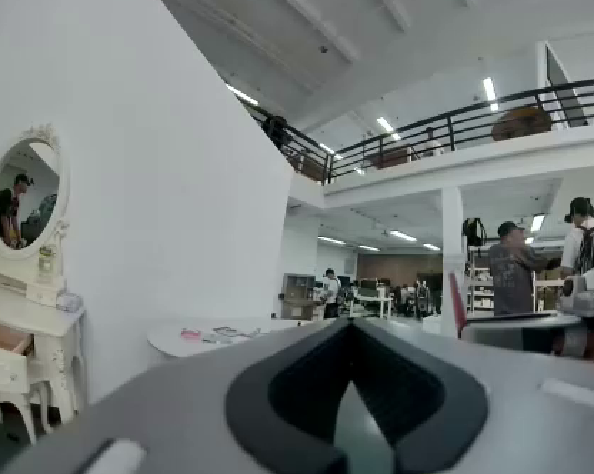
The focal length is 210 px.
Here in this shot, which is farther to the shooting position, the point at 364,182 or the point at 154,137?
the point at 364,182

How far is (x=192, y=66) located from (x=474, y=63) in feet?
19.470

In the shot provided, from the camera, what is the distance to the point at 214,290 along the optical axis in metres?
1.499

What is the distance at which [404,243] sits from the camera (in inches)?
221.51

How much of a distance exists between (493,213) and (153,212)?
5096 mm

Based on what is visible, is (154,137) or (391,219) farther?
(391,219)

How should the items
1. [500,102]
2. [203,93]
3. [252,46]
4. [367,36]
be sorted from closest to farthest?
[203,93] → [500,102] → [367,36] → [252,46]

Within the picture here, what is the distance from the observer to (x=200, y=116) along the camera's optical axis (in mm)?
1431

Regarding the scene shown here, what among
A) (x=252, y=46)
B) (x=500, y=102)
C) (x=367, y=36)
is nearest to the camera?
(x=500, y=102)

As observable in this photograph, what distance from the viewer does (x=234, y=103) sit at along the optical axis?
158.5 cm

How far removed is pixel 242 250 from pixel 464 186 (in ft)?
8.793

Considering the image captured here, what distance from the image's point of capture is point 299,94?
581.1cm

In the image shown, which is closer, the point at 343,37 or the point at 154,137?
the point at 154,137

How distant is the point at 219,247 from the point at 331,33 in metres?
5.311

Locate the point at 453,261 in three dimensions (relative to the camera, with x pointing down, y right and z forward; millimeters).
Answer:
(339, 1848, 2148)

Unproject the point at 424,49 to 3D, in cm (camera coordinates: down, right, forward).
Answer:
(-398.5, 246.1, 302.1)

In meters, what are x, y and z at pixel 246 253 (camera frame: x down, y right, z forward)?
(0.124, -0.382, 1.659)

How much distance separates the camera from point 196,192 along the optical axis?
1.445 meters

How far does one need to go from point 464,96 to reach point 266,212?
6.242 metres

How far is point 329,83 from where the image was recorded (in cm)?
509.6

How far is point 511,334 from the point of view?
0.111m

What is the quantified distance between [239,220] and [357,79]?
497.4cm

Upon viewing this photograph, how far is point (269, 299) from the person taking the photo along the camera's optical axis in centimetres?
175.6
